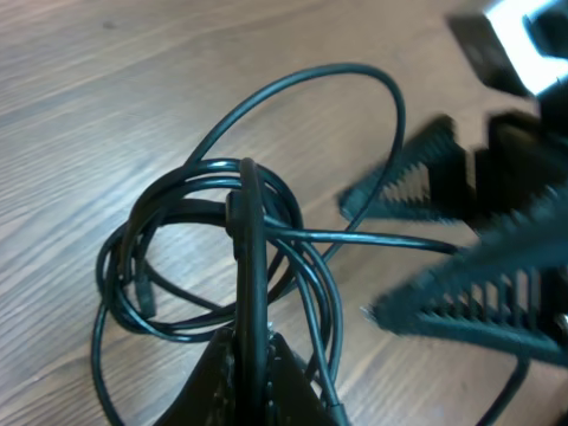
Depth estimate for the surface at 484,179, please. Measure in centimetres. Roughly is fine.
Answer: 22 cm
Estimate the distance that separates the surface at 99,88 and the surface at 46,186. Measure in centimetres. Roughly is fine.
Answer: 11 cm
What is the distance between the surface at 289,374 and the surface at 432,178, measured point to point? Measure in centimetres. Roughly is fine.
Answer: 19 cm
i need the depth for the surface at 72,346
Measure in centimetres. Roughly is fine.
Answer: 31 cm
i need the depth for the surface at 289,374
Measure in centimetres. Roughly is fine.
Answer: 7 cm
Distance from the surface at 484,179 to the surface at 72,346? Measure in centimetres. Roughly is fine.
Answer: 32 cm
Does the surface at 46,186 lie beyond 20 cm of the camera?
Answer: yep
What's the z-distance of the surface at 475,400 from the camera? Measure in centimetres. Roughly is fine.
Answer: 44 cm
